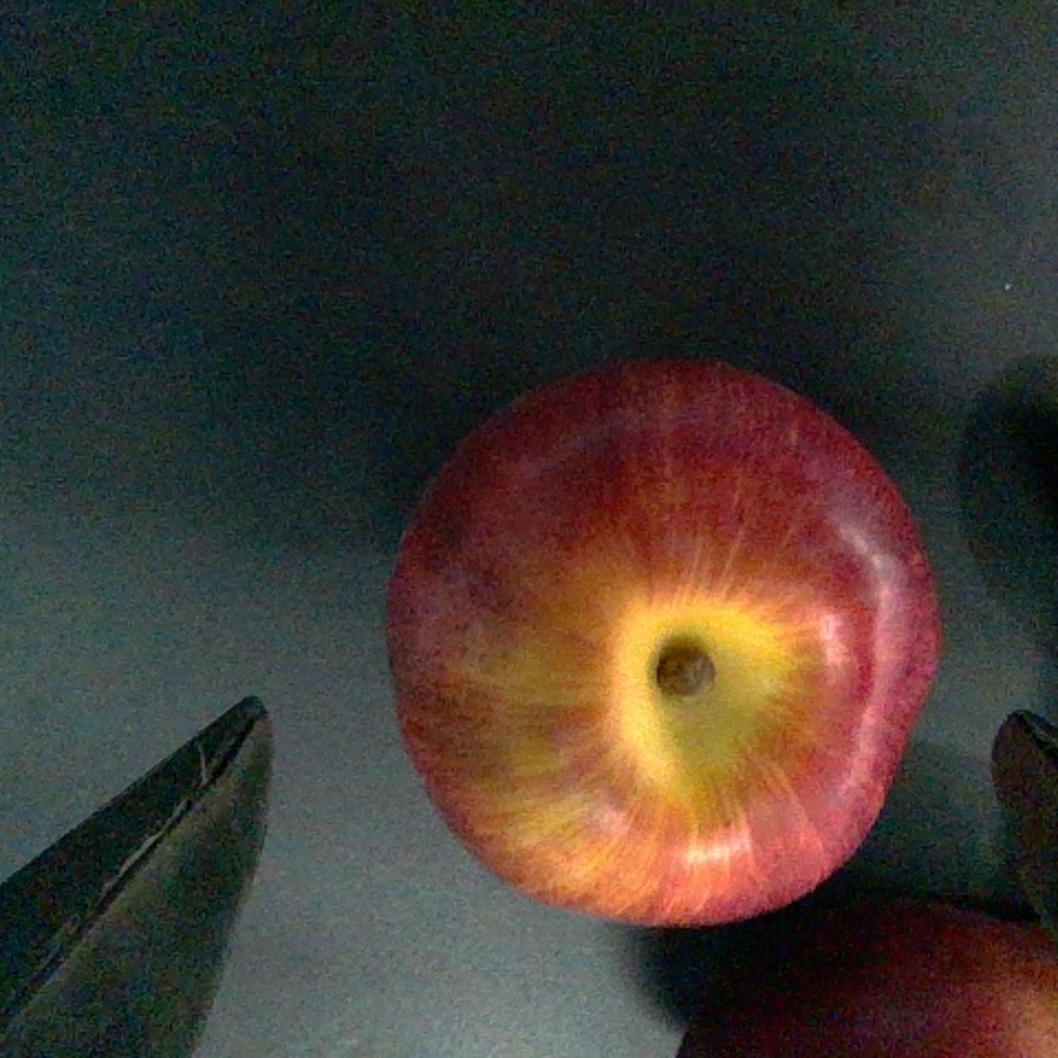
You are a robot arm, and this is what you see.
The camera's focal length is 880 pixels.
[request] Judging by the image, how wide do you think the apple at (662, 638) is?
1) 6.8 centimetres
2) 4.4 centimetres
[reply] 1
